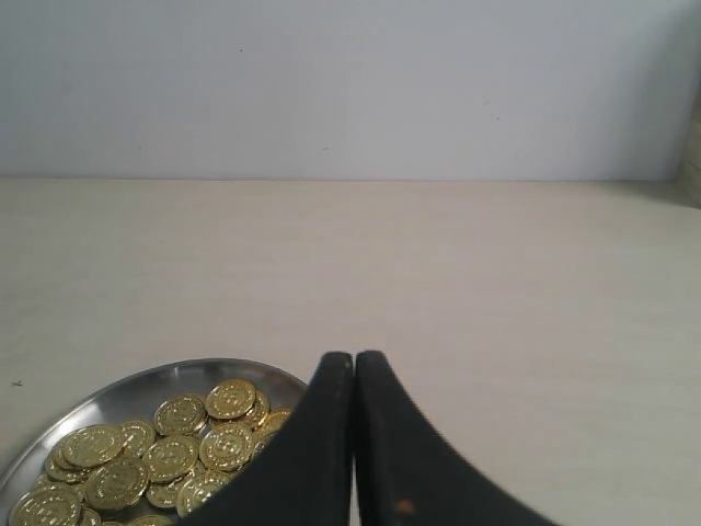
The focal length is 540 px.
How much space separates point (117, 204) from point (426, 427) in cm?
66.1

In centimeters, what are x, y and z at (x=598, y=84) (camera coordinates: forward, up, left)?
(60.8, 17.6, -27.9)

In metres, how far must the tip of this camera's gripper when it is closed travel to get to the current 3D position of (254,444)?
0.246

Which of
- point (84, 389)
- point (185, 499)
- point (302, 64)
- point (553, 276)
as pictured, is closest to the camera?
point (185, 499)

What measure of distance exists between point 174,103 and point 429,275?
387 mm

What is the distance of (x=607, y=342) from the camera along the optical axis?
0.425 m

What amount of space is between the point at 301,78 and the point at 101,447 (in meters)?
0.446

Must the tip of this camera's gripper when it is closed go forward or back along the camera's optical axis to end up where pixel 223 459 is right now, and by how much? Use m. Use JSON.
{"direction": "forward", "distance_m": 0.212}

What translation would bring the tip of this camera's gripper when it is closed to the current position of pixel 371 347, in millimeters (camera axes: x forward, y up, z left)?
(307, -50, -17)

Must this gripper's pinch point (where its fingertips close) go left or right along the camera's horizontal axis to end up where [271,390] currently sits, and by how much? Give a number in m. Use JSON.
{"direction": "left", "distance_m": 0.056}

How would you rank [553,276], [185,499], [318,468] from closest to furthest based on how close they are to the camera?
[318,468], [185,499], [553,276]

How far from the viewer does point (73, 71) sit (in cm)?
65.8

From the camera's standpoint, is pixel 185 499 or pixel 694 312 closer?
pixel 185 499

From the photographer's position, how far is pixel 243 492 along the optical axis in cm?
6.7

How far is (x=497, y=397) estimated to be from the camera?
37.9 centimetres

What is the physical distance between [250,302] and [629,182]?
49.4cm

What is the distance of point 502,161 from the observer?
0.669 m

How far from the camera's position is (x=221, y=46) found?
24.59 inches

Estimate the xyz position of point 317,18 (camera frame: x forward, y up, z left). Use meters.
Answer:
(0.596, 0.246, 0.035)

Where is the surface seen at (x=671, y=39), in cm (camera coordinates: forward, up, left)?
(57.6, 21.4, -34.1)

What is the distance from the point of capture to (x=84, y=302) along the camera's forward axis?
1.617ft

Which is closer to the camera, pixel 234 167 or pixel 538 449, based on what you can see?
pixel 538 449

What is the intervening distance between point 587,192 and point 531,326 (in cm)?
28.7

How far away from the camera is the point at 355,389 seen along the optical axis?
3.88 inches

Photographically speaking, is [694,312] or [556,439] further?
[694,312]

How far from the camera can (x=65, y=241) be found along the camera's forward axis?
1.945ft

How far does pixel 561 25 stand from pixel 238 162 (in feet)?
1.345
